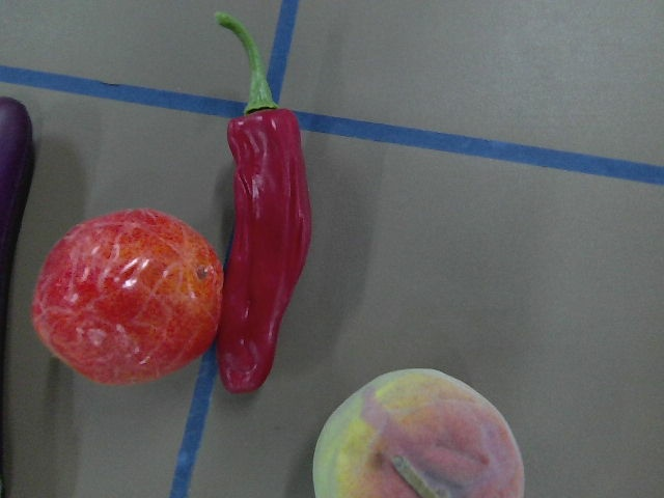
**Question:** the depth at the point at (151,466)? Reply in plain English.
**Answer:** It's 248 mm away.

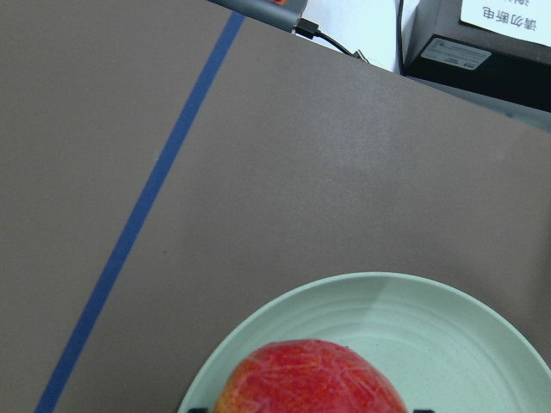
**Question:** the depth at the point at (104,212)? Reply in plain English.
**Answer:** It's 256 mm away.

